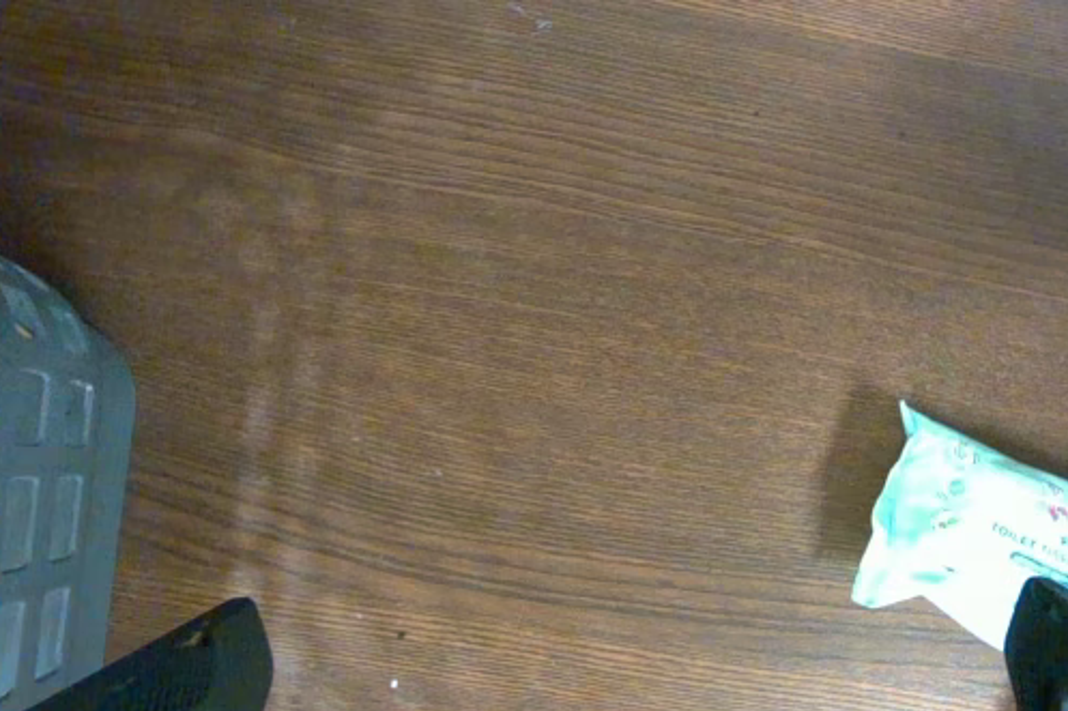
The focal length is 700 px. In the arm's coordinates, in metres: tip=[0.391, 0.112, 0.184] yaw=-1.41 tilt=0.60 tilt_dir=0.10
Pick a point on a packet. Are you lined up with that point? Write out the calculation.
Packet: at (987, 523)
Where the gripper would land, going straight down: (597, 539)
Error right in the picture ~ 0.147 m
Error up in the picture ~ 0.009 m
Picture right, in the arm's axes = (cos(yaw), sin(yaw)) = (cos(-1.41), sin(-1.41)) = (0.160, -0.987)
Picture up, in the arm's axes = (-sin(yaw), cos(yaw)) = (0.987, 0.160)
Move = error right * picture right + error up * picture up = 0.147 * (0.160, -0.987) + 0.009 * (0.987, 0.160) = (0.032, -0.144) m
Goal = tip + move = (0.391, 0.112) + (0.032, -0.144) = (0.423, -0.032) m
Length of the move = sqrt(0.032**2 + (-0.144)**2) = 0.148 m
Lined up (within 0.02 m)? 0.148 >= 0.02, so no
